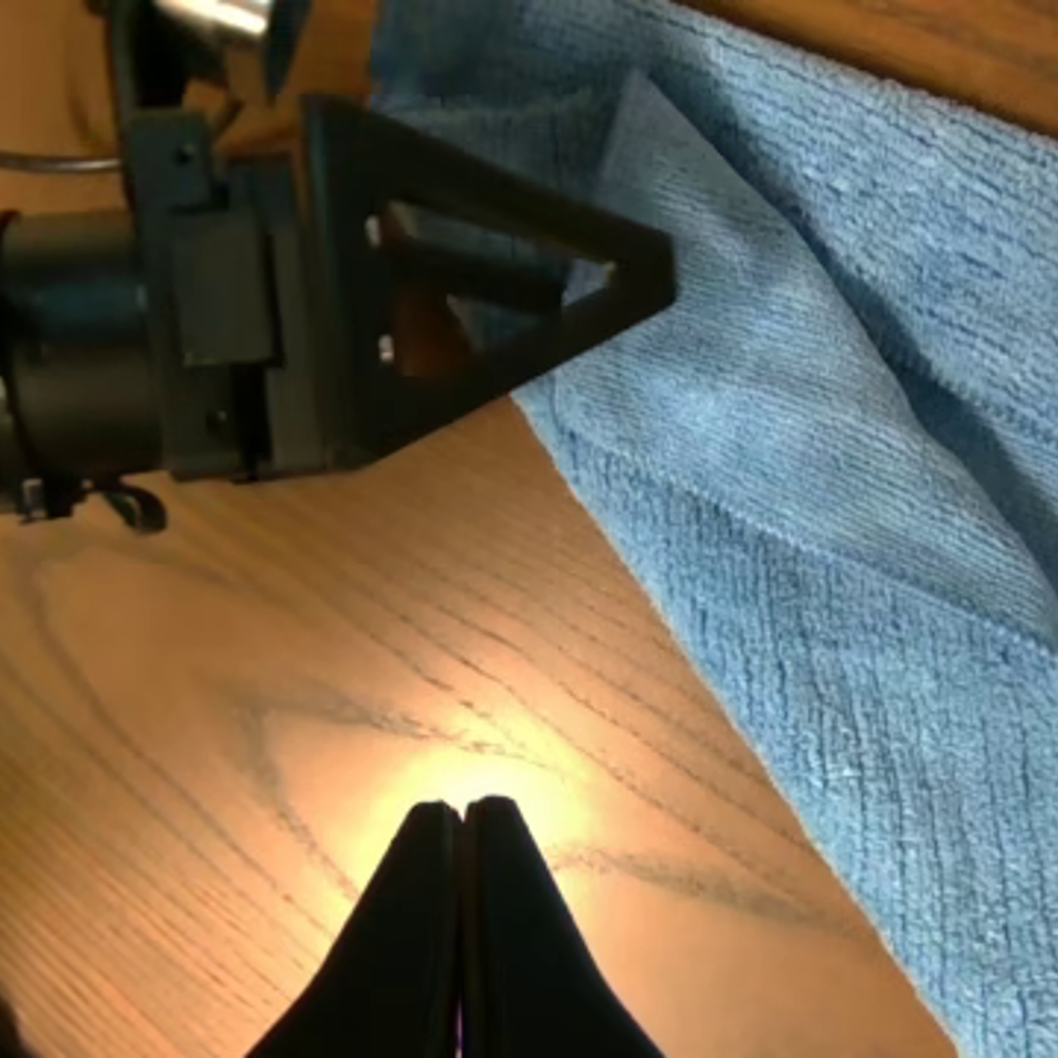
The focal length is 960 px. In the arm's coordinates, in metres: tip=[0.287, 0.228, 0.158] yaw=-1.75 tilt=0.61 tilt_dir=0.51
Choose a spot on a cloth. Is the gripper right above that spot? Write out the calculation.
Cloth: at (983, 456)
Spot straight below the gripper: (707, 686)
Gap right in the picture: about 0.060 m
Gap up in the picture: about 0.054 m
Picture right, in the arm's axes = (cos(yaw), sin(yaw)) = (cos(-1.75), sin(-1.75)) = (-0.178, -0.984)
Picture up, in the arm's axes = (-sin(yaw), cos(yaw)) = (0.984, -0.178)
Move = gap right * picture right + gap up * picture up = 0.060 * (-0.178, -0.984) + 0.054 * (0.984, -0.178) = (0.042, -0.069) m
Goal = tip + move = (0.287, 0.228) + (0.042, -0.069) = (0.329, 0.159) m
Length of the move = sqrt(0.042^2 + (-0.069)^2) = 0.081 m
Lined up (within 0.02 m)? 0.081 >= 0.02, so no
